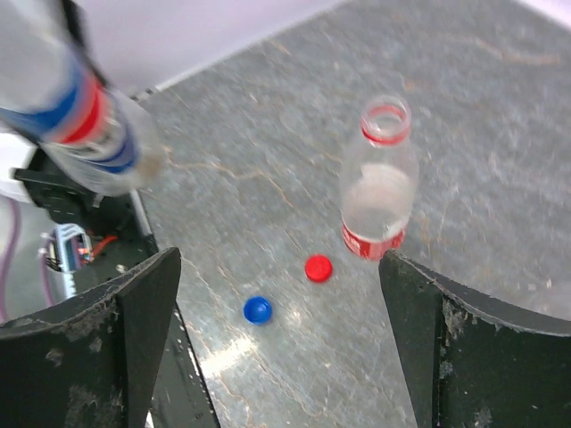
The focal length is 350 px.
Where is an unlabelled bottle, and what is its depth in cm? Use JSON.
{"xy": [379, 169], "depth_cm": 25.3}
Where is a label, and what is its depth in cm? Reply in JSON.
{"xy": [369, 250], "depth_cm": 34.1}
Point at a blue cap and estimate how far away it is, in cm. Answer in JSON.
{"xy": [256, 308], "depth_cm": 39.6}
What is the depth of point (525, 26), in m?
0.557
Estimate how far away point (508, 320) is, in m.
0.074
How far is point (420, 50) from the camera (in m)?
0.568
